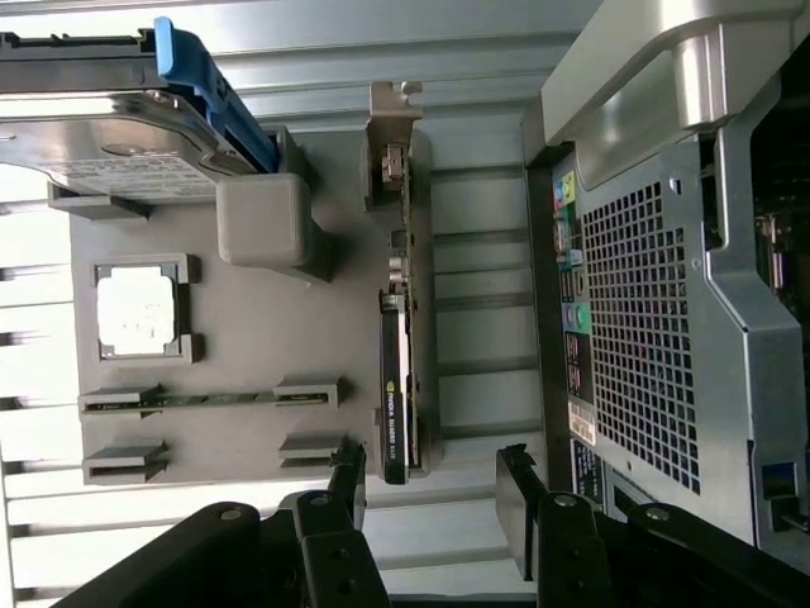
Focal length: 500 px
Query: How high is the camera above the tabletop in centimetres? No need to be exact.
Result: 31
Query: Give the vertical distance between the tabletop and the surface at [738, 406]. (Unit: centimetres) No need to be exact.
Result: 16
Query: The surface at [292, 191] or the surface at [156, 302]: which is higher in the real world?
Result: surface at [292, 191]
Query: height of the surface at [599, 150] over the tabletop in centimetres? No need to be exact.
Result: 8
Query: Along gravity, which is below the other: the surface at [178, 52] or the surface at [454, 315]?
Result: surface at [454, 315]
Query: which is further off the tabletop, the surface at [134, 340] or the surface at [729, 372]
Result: surface at [729, 372]
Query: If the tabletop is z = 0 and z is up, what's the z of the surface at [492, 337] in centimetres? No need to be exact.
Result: 0
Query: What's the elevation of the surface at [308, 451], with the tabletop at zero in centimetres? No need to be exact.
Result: 3
